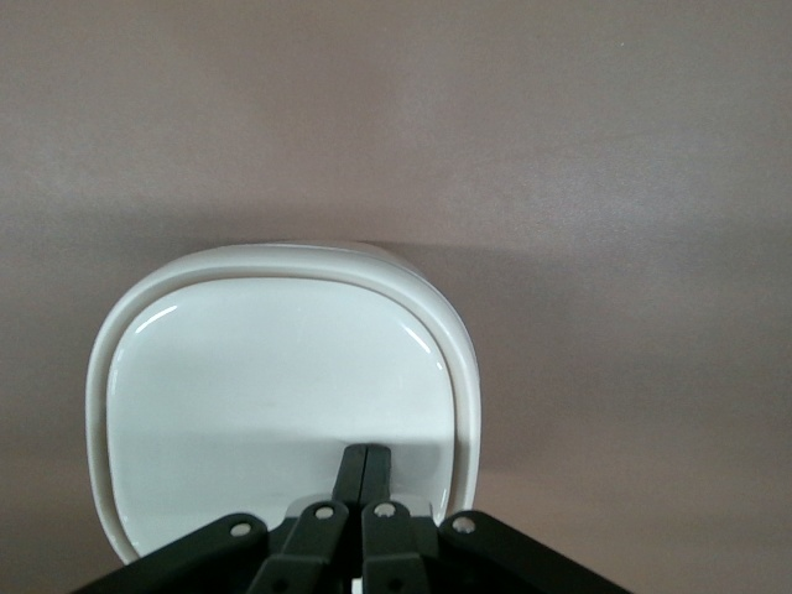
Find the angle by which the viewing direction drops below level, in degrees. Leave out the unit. 79
